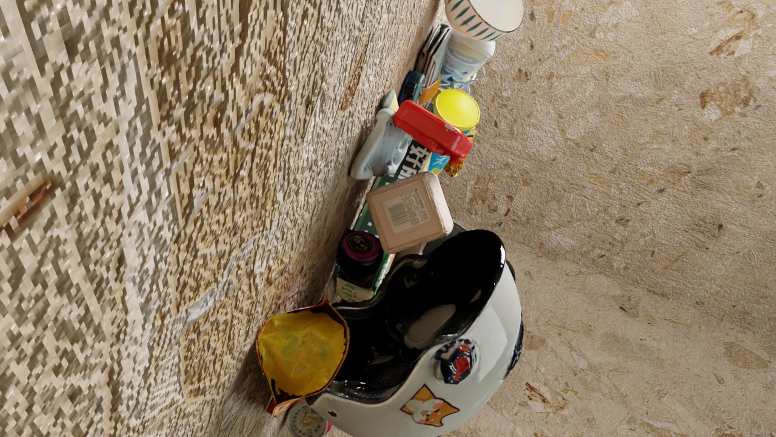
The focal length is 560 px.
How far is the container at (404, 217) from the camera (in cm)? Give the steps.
Edge pixels: (374, 224), (445, 199)
True span ~ 9.3 cm
Span in pixels = sqrt((445 - 374)**2 + (224 - 199)**2) = 75 px
Depth = focal length * true span / span in pixels = 560 * 9.3 / 75 = 69.4 cm
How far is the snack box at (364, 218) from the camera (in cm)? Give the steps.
Edge pixels: (413, 142), (348, 302)
True span ~ 25.4 cm
Span in pixels = sqrt((413 - 348)**2 + (302 - 142)**2) = 173 px
Depth = focal length * true span / span in pixels = 560 * 25.4 / 173 = 82.2 cm
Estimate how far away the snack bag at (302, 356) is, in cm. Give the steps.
Edge pixels: (259, 364), (349, 331)
True span ~ 9.4 cm
Span in pixels = sqrt((349 - 259)**2 + (364 - 331)**2) = 96 px
Depth = focal length * true span / span in pixels = 560 * 9.4 / 96 = 54.8 cm
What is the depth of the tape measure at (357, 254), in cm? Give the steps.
Edge pixels: (360, 231), (360, 278)
True span ~ 5.9 cm
Span in pixels = 278 - 231 = 47 px
Depth = focal length * true span / span in pixels = 560 * 5.9 / 47 = 70.3 cm
